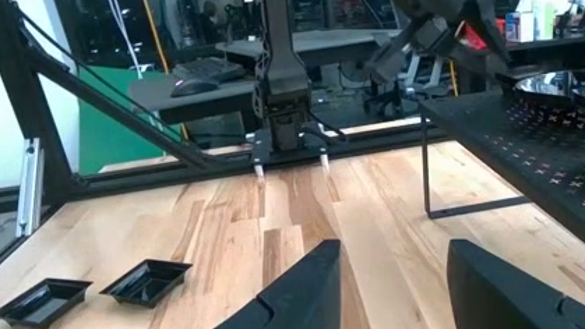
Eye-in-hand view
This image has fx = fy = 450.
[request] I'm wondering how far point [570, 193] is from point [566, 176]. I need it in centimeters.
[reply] Close to 2.5 centimeters.
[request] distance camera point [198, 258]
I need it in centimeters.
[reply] Around 51.1 centimeters.
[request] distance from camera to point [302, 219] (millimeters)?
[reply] About 562 millimeters from the camera.
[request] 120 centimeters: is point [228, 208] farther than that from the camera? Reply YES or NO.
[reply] NO
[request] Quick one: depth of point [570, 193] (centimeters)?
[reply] Roughly 21.8 centimeters.
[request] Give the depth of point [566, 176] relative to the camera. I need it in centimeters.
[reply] About 23.9 centimeters from the camera.
